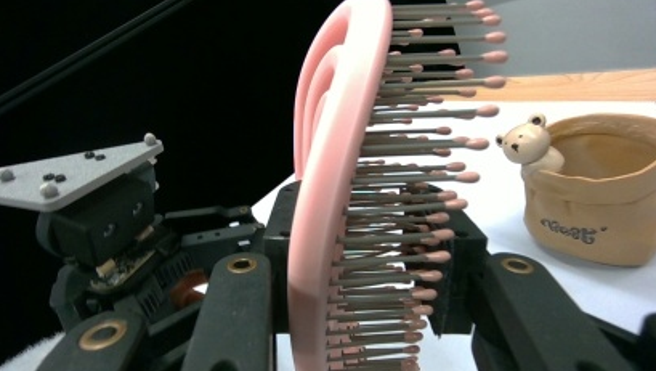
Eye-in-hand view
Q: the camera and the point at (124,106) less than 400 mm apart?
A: no
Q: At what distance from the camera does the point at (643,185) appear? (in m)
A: 0.186 m
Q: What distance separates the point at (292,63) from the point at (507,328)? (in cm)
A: 144.2 cm
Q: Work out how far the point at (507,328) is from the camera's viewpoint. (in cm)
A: 6.0 cm
